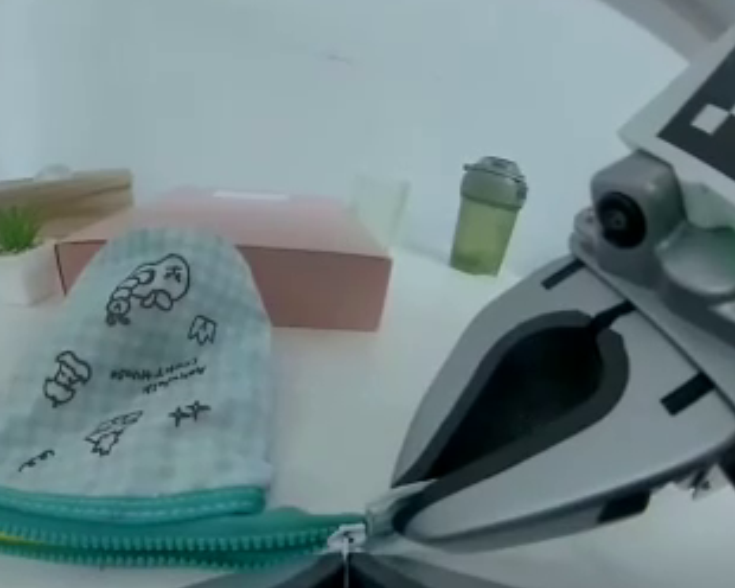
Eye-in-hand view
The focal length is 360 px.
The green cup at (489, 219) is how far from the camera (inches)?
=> Estimated at 18.3 in.
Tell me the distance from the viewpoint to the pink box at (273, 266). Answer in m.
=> Approximately 0.241 m.
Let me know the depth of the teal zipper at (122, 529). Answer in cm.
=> Approximately 7.8 cm.
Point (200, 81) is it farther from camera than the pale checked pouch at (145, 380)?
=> yes
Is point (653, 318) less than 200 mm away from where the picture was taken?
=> yes
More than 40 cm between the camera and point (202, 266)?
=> no
